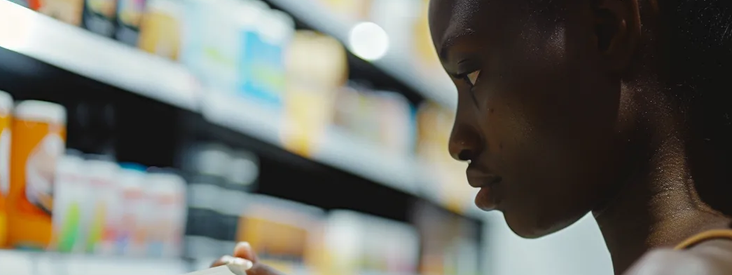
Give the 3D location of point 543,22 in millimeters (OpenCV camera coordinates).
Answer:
(153, -98, 915)

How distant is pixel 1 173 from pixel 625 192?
91 centimetres

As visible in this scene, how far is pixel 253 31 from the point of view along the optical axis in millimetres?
2279

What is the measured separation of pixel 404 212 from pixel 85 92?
6.12 feet

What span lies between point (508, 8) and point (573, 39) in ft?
0.23

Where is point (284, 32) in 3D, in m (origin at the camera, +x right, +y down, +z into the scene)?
(-0.19, -0.24, 2.44)

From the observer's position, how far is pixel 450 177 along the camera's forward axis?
3679 mm

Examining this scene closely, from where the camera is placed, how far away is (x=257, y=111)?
7.29 ft

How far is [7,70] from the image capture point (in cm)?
170

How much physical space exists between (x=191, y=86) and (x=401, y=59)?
145 cm

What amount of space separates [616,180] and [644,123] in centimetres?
6

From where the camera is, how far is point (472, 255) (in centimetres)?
391

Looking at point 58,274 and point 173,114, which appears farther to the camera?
point 173,114

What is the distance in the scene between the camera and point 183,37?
1.96 m

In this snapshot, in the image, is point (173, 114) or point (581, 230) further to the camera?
point (581, 230)

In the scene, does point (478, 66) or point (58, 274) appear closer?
point (478, 66)

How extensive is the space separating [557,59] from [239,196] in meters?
1.39

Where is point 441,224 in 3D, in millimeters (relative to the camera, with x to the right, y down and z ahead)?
(261, 299, 3645)

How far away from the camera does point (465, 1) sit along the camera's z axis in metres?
0.97

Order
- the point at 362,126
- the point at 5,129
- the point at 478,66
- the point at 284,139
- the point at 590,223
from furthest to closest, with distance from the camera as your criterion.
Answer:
the point at 590,223
the point at 362,126
the point at 284,139
the point at 5,129
the point at 478,66

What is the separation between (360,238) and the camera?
2963 mm

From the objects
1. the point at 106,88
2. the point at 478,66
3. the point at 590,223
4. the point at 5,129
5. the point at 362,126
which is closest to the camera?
the point at 478,66

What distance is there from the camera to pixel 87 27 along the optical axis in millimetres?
1681
